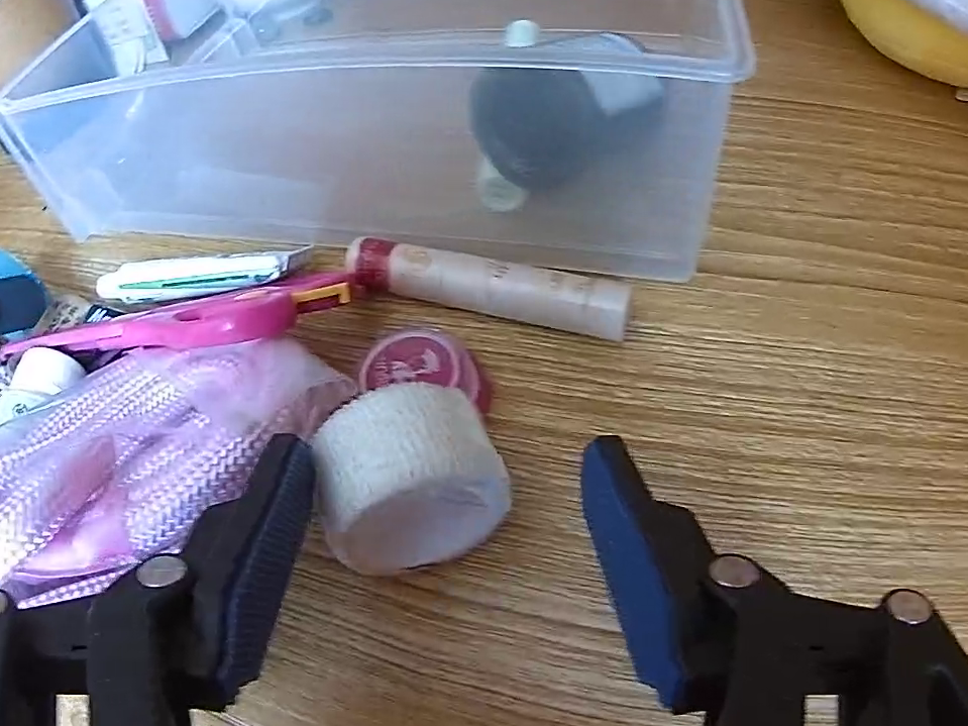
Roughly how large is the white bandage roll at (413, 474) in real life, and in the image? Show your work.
Actual size ≈ 3.5 cm
Endpoints: (317, 499), (498, 452)
Size in pixels = √((498 - 317)² + (499 - 452)²) = 187 px
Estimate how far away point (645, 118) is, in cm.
12.9
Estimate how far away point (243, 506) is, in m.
0.091
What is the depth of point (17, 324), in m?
0.175
